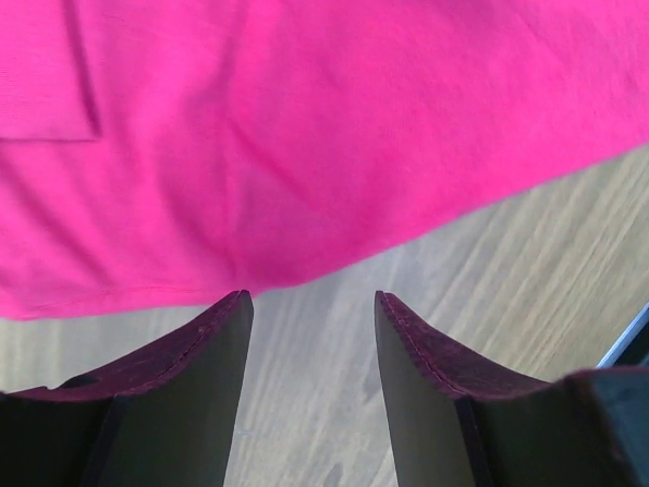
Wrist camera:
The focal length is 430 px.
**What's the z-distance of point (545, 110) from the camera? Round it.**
Somewhere near 6 in.

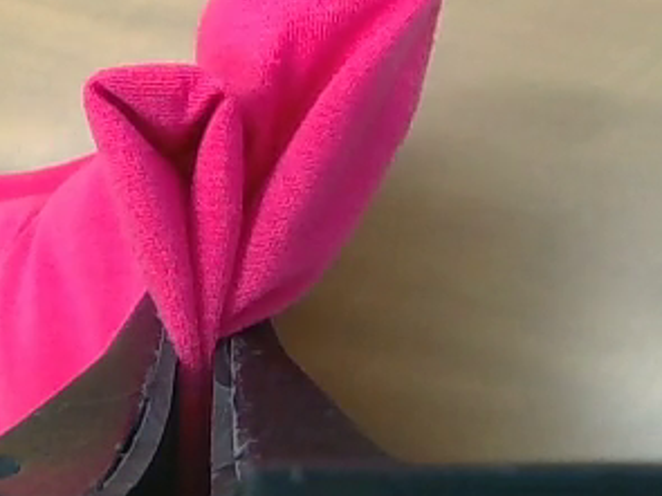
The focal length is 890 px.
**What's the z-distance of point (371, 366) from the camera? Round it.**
Somewhere near 10 in.

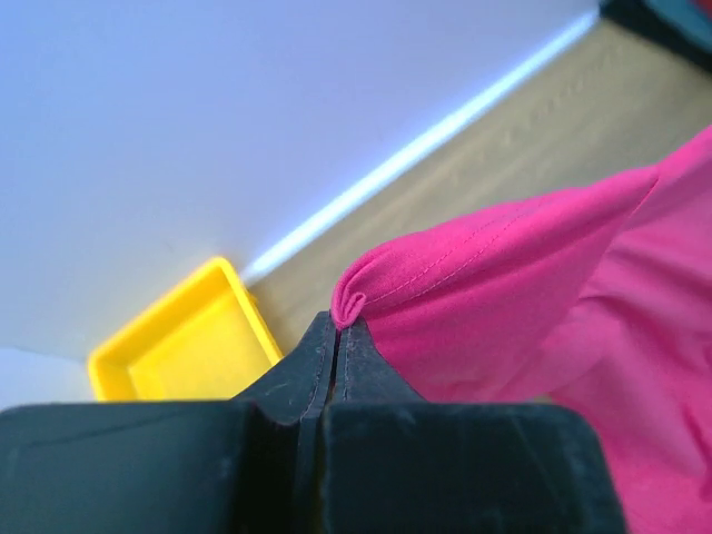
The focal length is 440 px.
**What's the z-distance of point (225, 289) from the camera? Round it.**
Somewhere near 25 in.

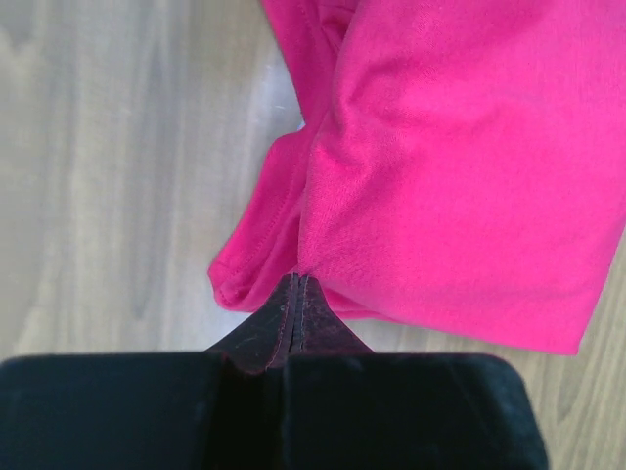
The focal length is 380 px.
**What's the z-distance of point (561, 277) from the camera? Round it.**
Somewhere near 8 in.

